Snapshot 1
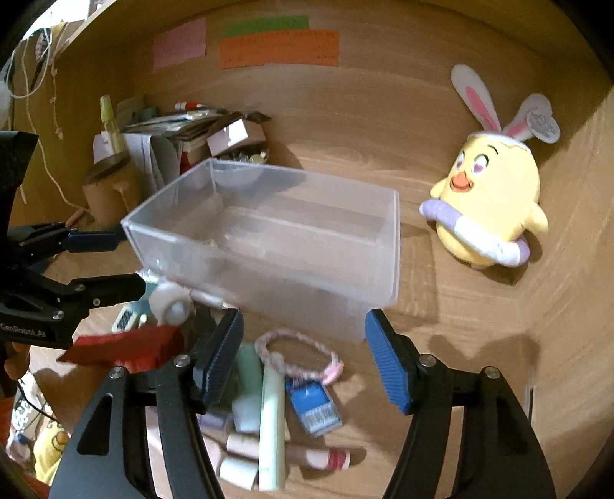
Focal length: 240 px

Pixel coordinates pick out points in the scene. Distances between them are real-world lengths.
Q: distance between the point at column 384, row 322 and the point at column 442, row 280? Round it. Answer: Approximately 20cm.
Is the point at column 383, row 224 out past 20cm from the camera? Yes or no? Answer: yes
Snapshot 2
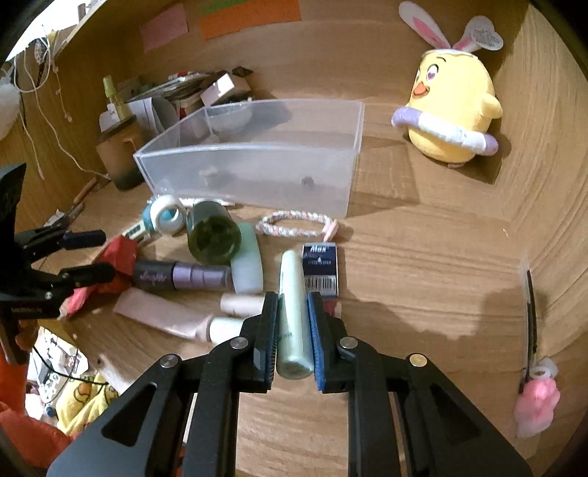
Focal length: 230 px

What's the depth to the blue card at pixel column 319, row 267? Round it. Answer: 17cm from the camera.
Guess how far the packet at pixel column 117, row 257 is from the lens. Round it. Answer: That's 17cm.
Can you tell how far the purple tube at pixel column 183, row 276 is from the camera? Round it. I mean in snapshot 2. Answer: About 16cm from the camera.
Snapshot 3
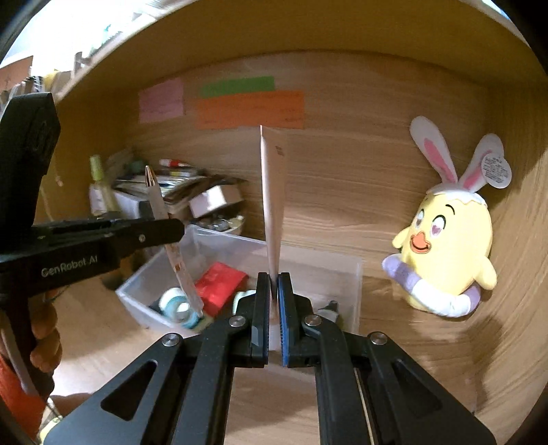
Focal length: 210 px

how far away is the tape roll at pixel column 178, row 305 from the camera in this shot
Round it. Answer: Close to 21cm.
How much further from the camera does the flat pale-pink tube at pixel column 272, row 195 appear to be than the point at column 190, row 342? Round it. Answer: The flat pale-pink tube at pixel column 272, row 195 sits 4cm further back.
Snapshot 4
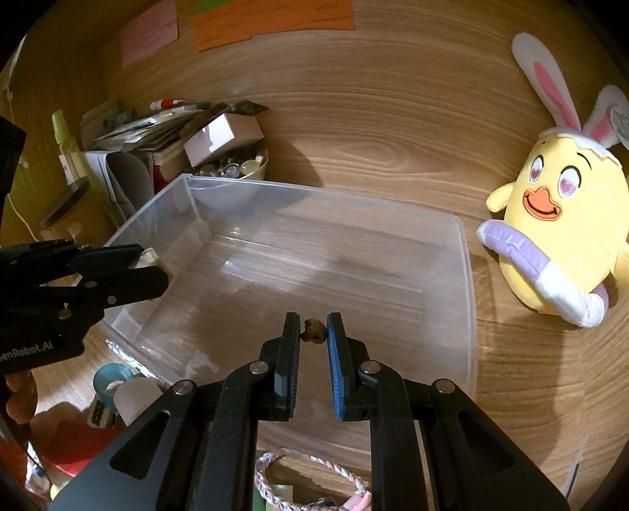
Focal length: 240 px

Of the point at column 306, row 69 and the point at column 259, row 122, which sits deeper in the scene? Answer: the point at column 259, row 122
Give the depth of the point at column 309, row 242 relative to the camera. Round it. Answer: 22cm or so.
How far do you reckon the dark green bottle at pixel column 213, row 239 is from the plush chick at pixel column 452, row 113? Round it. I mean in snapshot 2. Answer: roughly 29cm
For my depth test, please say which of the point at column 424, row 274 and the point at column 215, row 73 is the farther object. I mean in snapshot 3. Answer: My answer is the point at column 215, row 73.
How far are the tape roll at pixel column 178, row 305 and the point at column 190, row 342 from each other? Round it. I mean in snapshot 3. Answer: They're about 16cm apart.
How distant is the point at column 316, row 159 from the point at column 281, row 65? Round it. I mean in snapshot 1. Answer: Roughly 18cm.
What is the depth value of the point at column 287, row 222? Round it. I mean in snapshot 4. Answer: The point at column 287, row 222 sits about 21cm away.
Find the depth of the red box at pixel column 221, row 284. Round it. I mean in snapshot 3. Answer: Maybe 28cm.
